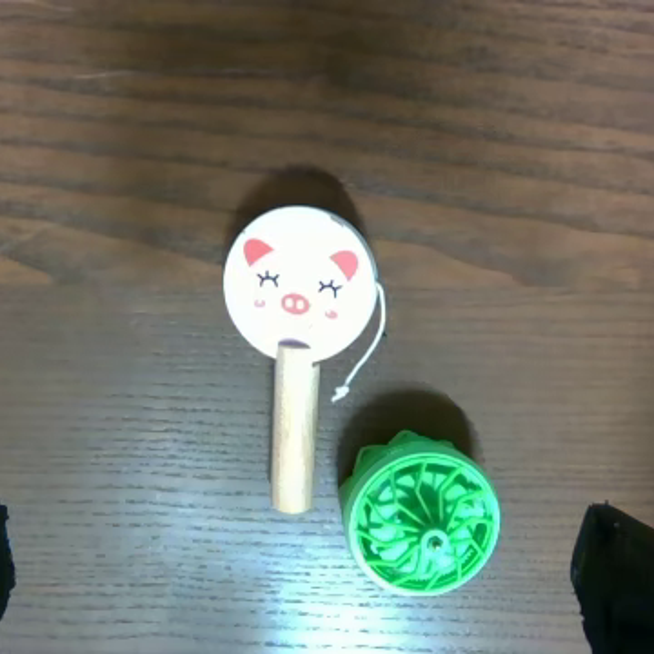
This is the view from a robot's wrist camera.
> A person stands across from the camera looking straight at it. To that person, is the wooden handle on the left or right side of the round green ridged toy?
right
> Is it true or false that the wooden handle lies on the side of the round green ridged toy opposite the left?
false
